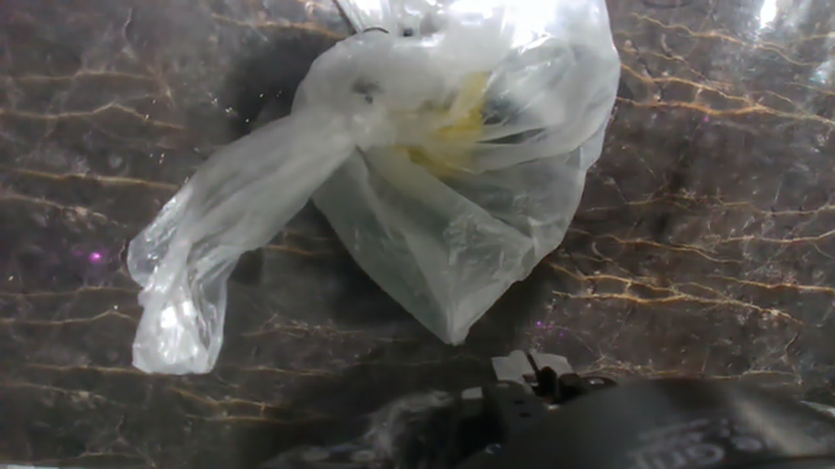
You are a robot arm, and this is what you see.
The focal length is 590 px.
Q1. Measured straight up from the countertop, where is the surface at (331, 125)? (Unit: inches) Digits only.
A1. 4.0

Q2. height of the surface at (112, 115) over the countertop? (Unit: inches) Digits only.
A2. 0.0

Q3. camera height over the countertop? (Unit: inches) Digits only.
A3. 15.2

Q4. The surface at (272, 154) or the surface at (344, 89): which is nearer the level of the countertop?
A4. surface at (344, 89)

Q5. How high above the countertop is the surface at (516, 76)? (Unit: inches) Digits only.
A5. 3.4

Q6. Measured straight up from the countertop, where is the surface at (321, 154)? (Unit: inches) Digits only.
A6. 4.3

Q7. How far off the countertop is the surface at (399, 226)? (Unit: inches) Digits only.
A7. 3.9

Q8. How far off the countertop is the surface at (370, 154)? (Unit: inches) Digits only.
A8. 3.4

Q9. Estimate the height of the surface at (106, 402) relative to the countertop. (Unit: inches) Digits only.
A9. 0.0

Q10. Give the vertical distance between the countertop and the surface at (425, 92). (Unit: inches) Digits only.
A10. 3.9

